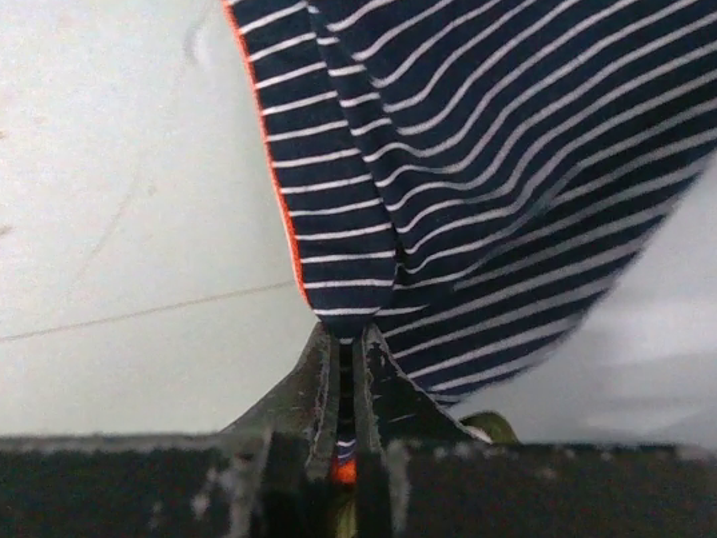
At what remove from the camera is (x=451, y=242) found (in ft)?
0.473

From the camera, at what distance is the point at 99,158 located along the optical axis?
0.454ft

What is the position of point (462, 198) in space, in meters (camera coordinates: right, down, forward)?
(0.025, -0.017, 0.140)

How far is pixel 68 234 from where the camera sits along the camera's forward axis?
14.6cm

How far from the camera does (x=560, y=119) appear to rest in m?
0.137

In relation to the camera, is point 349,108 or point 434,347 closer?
point 349,108

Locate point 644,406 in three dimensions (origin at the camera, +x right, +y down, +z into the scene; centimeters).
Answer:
(9.5, 4.6, 19.1)

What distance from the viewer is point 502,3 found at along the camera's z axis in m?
0.127

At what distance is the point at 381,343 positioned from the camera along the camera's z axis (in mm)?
126

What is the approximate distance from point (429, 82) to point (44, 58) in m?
0.087

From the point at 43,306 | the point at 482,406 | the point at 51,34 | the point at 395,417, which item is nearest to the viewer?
the point at 395,417

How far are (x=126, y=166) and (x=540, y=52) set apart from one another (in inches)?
4.01

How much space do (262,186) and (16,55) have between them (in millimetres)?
62

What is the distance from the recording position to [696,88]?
0.447 ft

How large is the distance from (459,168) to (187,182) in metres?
0.067

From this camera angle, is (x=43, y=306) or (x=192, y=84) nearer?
(x=192, y=84)

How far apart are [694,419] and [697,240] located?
70 millimetres

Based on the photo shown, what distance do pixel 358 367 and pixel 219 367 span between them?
2.87 inches

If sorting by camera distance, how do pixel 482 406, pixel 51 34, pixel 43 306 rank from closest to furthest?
1. pixel 51 34
2. pixel 43 306
3. pixel 482 406

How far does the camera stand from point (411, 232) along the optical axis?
0.141 metres

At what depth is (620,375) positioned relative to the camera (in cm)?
18.5

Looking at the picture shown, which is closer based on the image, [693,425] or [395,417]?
[395,417]

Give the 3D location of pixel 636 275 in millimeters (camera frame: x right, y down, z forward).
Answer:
(81, 2, 168)
